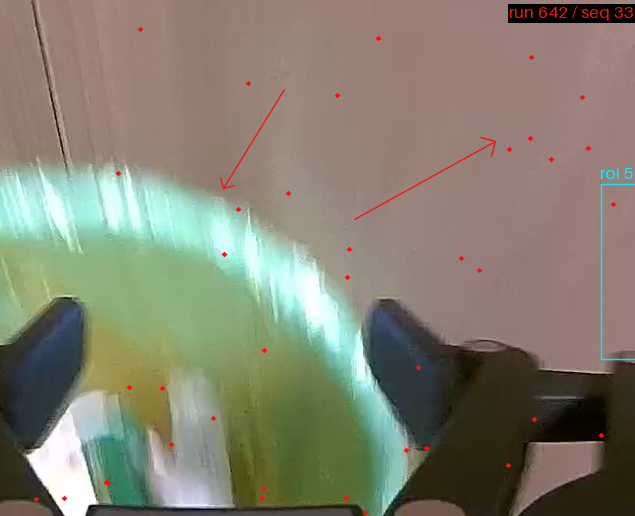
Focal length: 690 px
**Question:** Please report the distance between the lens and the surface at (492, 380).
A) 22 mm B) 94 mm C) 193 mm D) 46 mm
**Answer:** B

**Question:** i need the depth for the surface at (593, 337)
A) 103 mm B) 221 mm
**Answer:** B

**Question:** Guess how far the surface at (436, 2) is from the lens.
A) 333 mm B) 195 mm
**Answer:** B

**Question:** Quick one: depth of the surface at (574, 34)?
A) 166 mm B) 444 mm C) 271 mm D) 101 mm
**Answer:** A

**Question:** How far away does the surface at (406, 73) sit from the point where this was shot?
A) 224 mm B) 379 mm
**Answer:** A

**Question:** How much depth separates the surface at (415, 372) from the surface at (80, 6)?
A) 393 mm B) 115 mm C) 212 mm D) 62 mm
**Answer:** C

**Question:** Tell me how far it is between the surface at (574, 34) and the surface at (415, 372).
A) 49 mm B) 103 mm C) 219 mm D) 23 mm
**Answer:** B

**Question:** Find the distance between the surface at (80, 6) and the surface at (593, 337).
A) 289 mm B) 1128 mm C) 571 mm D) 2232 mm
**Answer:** A

